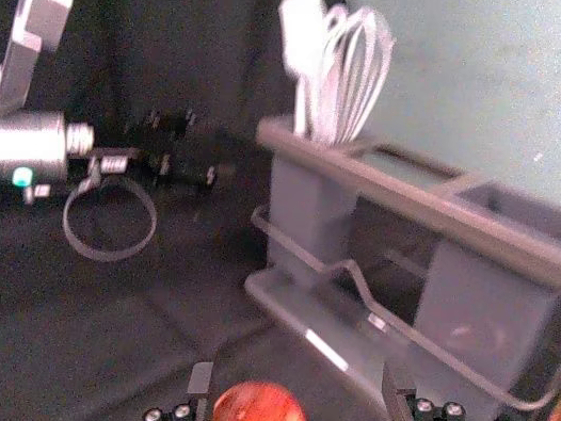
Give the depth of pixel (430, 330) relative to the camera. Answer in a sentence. The estimated depth of pixel (430, 330) from the camera is 9.8 inches.
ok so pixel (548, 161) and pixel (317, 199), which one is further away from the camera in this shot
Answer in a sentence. Comparing pixel (317, 199) and pixel (548, 161), the more distant object is pixel (548, 161).
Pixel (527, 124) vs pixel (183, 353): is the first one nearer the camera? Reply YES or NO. NO
